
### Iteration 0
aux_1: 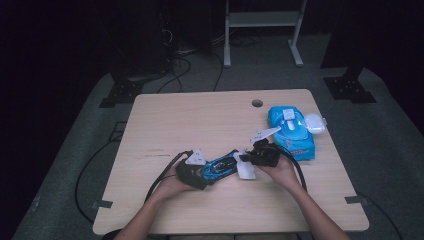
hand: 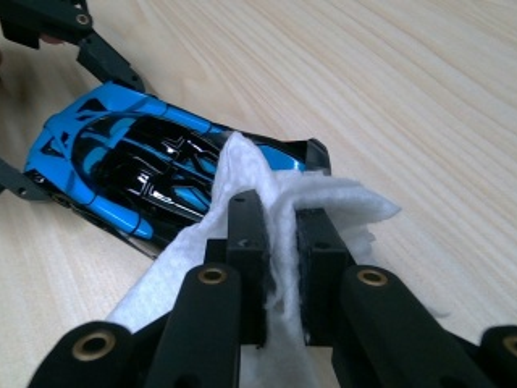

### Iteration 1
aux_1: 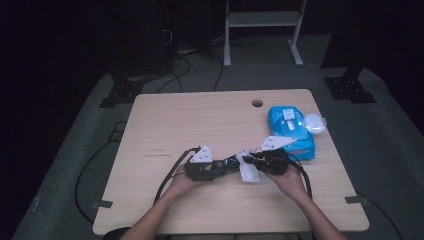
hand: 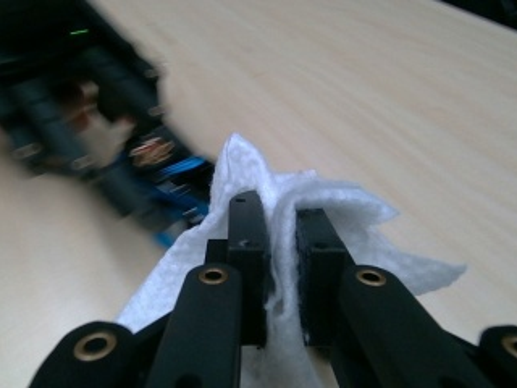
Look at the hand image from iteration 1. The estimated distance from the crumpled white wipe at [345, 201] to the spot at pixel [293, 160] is 16 centimeters.
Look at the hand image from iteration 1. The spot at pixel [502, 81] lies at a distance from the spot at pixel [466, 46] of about 7 centimeters.
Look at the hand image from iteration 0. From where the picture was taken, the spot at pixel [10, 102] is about 21 centimeters away.
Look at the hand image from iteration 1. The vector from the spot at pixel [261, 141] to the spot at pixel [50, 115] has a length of 15 centimeters.
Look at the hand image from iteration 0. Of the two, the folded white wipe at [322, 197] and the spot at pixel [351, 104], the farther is the spot at pixel [351, 104].
